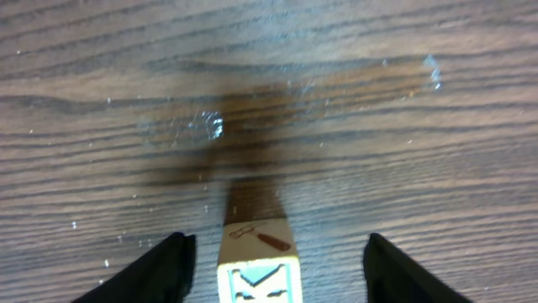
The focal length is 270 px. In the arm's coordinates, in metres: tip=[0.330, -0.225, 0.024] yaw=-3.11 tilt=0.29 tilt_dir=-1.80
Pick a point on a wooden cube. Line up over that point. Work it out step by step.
Wooden cube: at (258, 273)
Where the gripper would land: (266, 240)
Gap right in the picture ≈ -0.003 m
Gap up in the picture ≈ -0.009 m
Picture right, in the arm's axes = (cos(yaw), sin(yaw)) = (cos(-3.11), sin(-3.11)) = (-1.000, -0.032)
Picture up, in the arm's axes = (-sin(yaw), cos(yaw)) = (0.032, -1.000)
Move = gap right · picture right + gap up · picture up = -0.003 · (-1.000, -0.032) + (-0.009) · (0.032, -1.000) = (0.003, 0.009) m
Target = tip + move = (0.330, -0.225) + (0.003, 0.009) = (0.333, -0.216) m
Distance to move = √(0.003² + 0.009²) = 0.009 m
Lined up already (within 0.02 m)? 0.009 < 0.02, so yes
